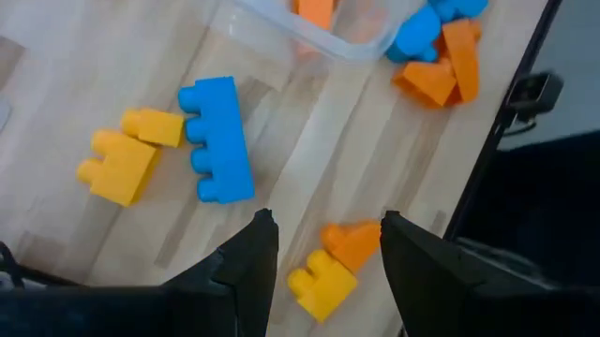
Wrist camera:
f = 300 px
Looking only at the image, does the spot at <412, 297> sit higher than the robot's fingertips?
no

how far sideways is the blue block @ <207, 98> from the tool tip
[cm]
10.6 left

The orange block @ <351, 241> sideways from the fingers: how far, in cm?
4.4 right

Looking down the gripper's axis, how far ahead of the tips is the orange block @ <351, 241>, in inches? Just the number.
7.9

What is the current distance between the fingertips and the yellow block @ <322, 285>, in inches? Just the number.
10.0

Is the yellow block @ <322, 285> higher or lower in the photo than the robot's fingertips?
lower

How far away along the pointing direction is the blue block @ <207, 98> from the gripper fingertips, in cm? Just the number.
21.3

